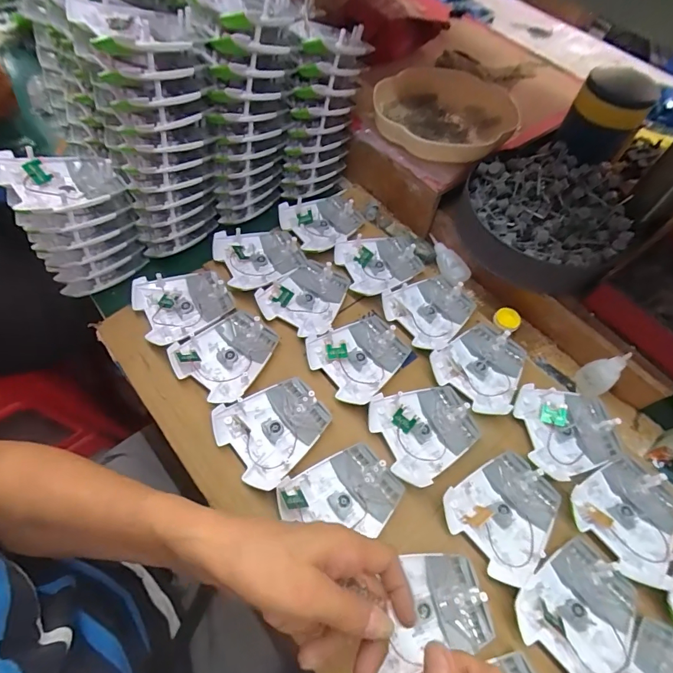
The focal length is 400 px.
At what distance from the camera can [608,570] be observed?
1.206 ft

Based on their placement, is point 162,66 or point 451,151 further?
point 451,151

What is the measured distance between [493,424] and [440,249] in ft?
0.831

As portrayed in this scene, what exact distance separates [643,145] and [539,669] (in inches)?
27.77

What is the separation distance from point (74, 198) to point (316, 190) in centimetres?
32.3

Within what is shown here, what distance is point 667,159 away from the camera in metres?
0.479

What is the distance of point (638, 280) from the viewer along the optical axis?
0.489m

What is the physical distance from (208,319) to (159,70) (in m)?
0.257

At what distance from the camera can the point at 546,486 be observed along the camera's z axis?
1.340 ft

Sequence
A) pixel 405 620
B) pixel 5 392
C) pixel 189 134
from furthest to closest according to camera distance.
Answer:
pixel 5 392, pixel 189 134, pixel 405 620

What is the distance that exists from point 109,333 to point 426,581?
44.1 cm

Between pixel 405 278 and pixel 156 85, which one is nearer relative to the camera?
pixel 156 85

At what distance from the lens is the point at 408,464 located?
0.409 metres

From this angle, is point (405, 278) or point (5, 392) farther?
point (5, 392)

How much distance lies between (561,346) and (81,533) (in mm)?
543

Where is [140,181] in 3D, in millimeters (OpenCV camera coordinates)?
(-224, -177, 456)

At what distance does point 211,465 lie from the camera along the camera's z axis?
41.2cm

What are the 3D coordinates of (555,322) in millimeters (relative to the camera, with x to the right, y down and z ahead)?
(276, -18, 501)

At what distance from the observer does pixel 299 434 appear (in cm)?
42.9

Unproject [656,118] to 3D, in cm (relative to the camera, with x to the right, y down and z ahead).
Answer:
(66.4, -45.2, 82.7)

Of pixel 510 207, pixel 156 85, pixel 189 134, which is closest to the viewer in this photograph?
pixel 156 85

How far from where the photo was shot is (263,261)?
533mm

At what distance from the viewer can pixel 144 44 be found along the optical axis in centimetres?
35.2
